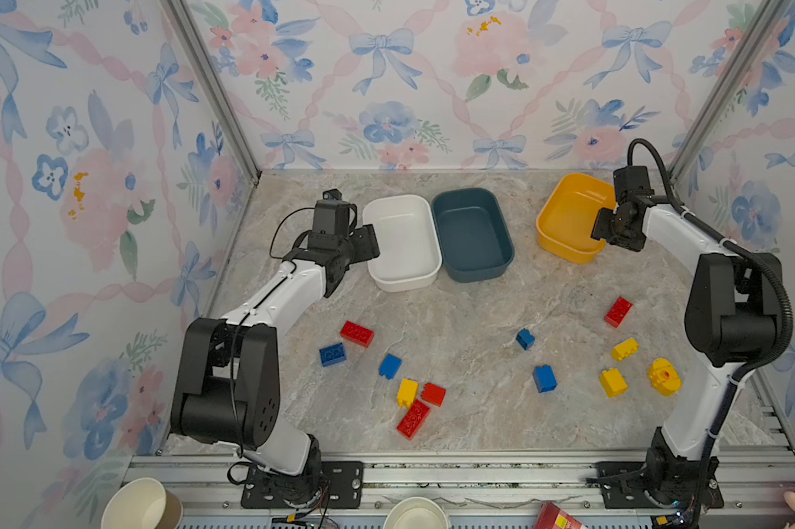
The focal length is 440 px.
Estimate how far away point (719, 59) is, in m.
1.01
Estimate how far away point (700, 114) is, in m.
1.11
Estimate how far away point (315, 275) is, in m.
0.63
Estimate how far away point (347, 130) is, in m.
1.16
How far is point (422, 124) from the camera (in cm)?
114.9
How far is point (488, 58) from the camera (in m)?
1.01
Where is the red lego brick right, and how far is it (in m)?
(617, 314), 0.943 m
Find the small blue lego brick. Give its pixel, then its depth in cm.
(525, 339), 89.6 cm
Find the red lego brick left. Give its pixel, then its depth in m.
(356, 332), 0.911 m
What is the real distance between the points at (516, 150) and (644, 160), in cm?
36.8
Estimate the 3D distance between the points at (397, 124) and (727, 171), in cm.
81.2
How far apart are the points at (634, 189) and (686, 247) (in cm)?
21.0
